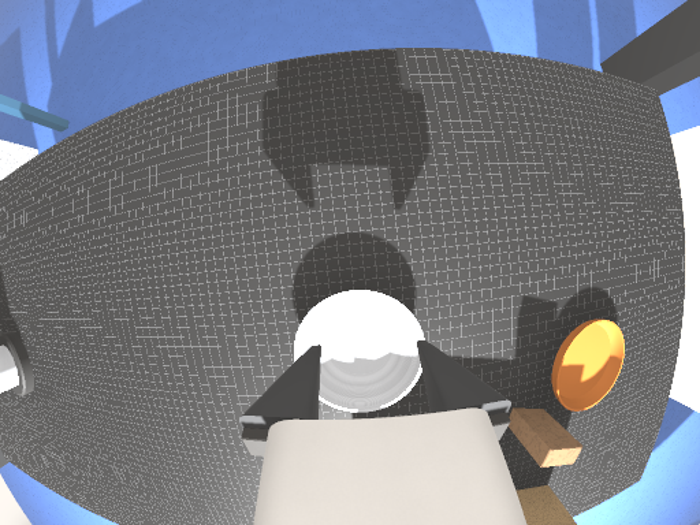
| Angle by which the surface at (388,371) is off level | 34° |
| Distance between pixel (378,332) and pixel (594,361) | 20.6 cm |
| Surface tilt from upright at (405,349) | 51° |
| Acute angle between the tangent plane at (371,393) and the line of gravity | 46° |
